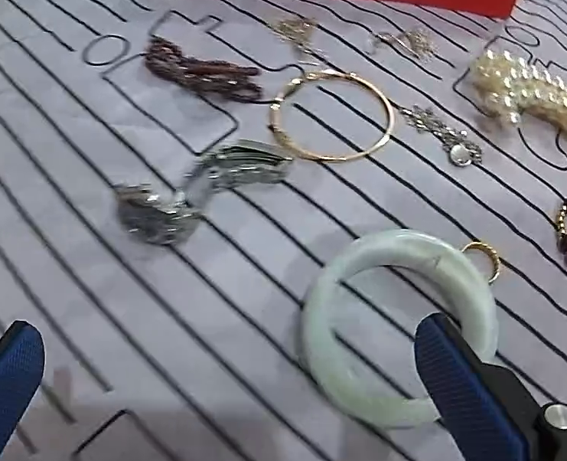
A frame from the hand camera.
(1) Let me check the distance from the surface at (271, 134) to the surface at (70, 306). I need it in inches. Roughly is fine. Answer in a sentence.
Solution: Measured in 3D, the distance from the surface at (271, 134) to the surface at (70, 306) is 5 in.
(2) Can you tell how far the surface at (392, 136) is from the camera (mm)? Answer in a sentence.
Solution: The distance between the lens and the surface at (392, 136) is 219 mm.
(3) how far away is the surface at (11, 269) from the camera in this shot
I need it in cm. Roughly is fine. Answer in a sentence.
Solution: From the lens, the surface at (11, 269) is about 17 cm away.
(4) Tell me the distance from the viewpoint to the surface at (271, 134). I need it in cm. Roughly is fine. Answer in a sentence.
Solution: The estimated depth of the surface at (271, 134) from the camera is 21 cm.
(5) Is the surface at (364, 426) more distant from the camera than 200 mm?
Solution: no
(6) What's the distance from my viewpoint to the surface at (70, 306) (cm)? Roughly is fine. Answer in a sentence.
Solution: The surface at (70, 306) has a depth from the camera of 17 cm.
